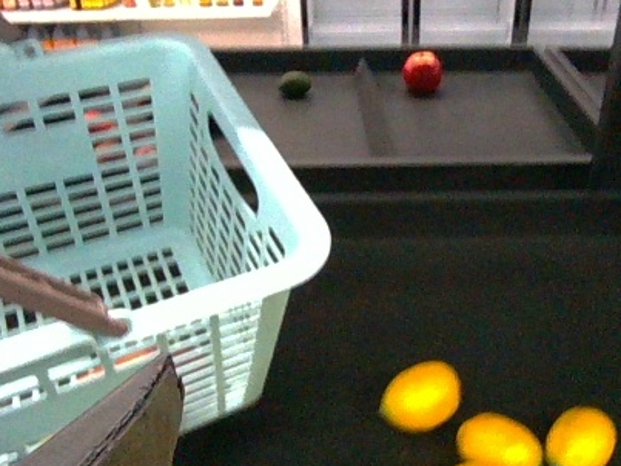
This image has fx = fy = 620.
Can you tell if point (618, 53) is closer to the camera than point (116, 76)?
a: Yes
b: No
b: No
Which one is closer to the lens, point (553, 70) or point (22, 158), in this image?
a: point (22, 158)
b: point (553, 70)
a: point (22, 158)
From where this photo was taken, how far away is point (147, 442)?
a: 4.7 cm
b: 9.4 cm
b: 9.4 cm
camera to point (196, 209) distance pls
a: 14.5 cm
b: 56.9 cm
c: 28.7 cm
b: 56.9 cm
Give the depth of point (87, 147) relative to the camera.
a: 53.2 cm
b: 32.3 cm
a: 53.2 cm
